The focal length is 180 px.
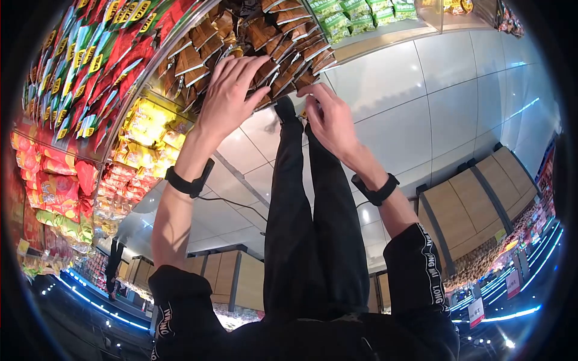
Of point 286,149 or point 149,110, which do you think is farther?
point 286,149

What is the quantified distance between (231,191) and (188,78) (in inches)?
52.39

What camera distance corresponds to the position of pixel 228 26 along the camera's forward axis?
23.4 cm

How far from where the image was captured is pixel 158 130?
0.35 meters

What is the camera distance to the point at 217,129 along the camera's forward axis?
0.26m

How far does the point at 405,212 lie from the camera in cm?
28.8

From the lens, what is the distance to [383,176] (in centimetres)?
29.5

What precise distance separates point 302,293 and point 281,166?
1.697 ft

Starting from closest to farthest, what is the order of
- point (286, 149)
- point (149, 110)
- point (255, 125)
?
1. point (149, 110)
2. point (286, 149)
3. point (255, 125)

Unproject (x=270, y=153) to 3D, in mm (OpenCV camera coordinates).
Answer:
(-112, -183, 1247)

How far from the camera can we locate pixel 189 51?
0.23 metres

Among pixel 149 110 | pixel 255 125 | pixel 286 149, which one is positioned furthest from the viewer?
pixel 255 125

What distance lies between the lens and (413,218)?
28.4cm

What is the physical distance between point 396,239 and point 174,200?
1.358 ft

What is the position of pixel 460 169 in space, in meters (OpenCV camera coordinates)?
(1.798, -0.108, 1.259)

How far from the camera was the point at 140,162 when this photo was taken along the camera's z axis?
36.7 centimetres

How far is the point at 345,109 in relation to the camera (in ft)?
0.89

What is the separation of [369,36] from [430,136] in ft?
3.90

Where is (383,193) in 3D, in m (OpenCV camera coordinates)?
(0.171, 0.024, 0.294)

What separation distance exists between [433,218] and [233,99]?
5.459ft

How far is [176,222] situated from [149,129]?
24.7 cm
